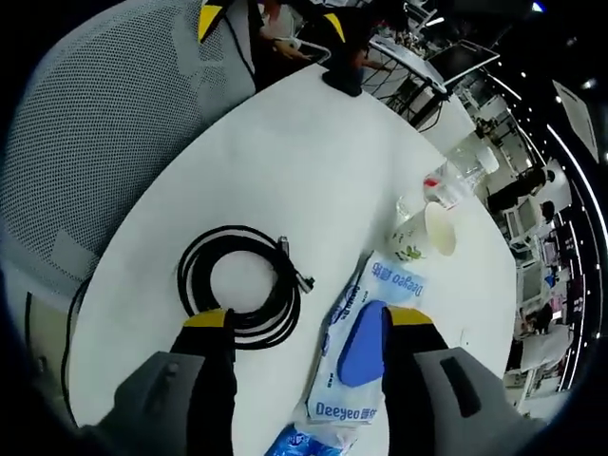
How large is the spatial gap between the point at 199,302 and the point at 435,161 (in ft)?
1.90

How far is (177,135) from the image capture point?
21.6cm

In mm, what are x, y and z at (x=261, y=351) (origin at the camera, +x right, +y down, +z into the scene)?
(-45, 125, 166)

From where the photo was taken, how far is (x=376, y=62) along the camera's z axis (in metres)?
1.11

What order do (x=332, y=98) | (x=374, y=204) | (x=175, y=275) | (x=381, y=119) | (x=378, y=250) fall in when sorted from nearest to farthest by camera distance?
(x=175, y=275)
(x=378, y=250)
(x=374, y=204)
(x=332, y=98)
(x=381, y=119)

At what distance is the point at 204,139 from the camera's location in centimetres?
22.6

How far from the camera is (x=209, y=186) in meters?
0.21

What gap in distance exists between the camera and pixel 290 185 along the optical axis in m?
0.24

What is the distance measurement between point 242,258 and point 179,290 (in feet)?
0.24

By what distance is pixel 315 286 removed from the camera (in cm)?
21.1

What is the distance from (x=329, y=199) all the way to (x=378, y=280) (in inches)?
4.74

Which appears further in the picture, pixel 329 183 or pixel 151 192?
pixel 329 183

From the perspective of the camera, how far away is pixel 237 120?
25.5 centimetres

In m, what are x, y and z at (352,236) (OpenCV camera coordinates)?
(0.058, 0.016, 0.252)

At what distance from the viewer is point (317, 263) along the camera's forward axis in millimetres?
221

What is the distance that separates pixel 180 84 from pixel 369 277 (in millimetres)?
340

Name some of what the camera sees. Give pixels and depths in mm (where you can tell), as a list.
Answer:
- coiled black cable (238, 286)
- paper cup (429, 230): 199 mm
- blue pack (305, 443)
- crinkled wet-wipe pack (367, 348): 190 mm

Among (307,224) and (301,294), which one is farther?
(307,224)
